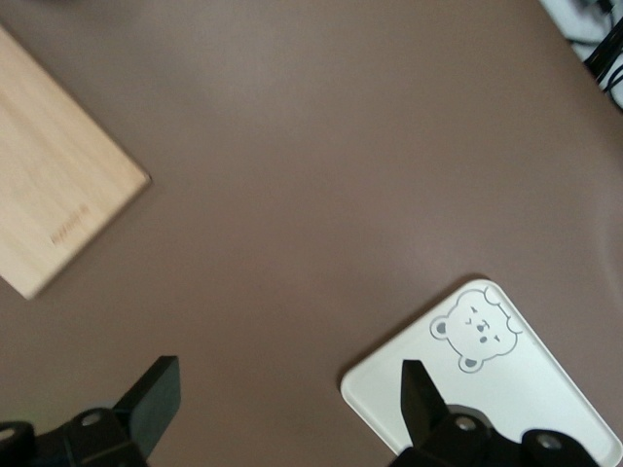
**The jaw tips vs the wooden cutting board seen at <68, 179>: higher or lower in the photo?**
lower

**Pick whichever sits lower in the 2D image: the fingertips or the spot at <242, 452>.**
the spot at <242, 452>

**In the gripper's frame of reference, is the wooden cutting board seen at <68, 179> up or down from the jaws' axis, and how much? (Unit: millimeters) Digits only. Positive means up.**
108

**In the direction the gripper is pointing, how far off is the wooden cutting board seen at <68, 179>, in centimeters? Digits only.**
31.3

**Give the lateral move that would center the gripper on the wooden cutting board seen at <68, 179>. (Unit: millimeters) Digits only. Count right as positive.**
-298

